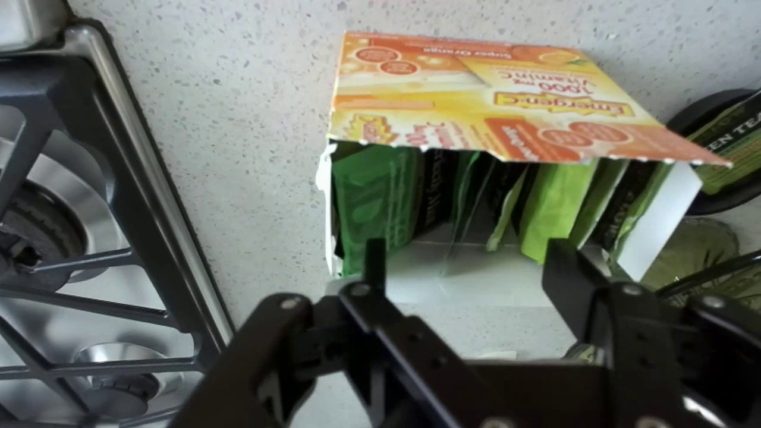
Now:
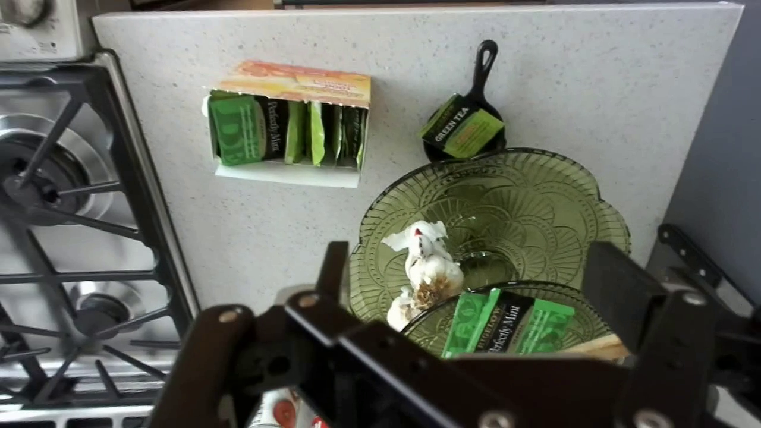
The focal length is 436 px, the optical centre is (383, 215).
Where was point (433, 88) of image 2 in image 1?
[685, 71]
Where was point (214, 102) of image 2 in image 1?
[340, 162]
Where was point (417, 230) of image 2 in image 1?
hidden
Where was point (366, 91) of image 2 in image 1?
[624, 99]
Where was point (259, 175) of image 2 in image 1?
[422, 291]
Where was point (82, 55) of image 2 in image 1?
[39, 37]
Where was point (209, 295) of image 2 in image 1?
hidden
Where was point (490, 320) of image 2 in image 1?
out of view
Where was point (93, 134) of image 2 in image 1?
[82, 161]
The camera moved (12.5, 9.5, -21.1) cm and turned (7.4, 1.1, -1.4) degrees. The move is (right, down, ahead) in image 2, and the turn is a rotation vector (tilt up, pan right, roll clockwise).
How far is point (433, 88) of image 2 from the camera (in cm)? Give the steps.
In image 1: (685, 71)
Lens distortion: small
Without the rotation = (685, 71) rotated by (-7.4, -1.1, 1.4) degrees = (666, 140)
Disparity in x = 666 - 433 = 233 px
Pixels from centre = 666 - 383 = 283 px
Depth = (focal length * move right - pixels from centre * move ahead) / disparity = (436 * 12.5 - 283 * (-21.1)) / 233 = (5450 - (-5971.3)) / 233 = 11421.3 / 233 = 49.0 cm
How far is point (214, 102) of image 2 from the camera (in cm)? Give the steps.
In image 1: (340, 162)
Lens distortion: small
Without the rotation = (340, 162) rotated by (-7.4, -1.1, 1.4) degrees = (332, 217)
Disparity in x = 332 - 214 = 118 px
Pixels from centre = 332 - 383 = -51 px
Depth = (focal length * move right - pixels from centre * move ahead) / disparity = (436 * 12.5 - (-51) * (-21.1)) / 118 = (5450 - 1076.1) / 118 = 4373.9 / 118 = 37.1 cm
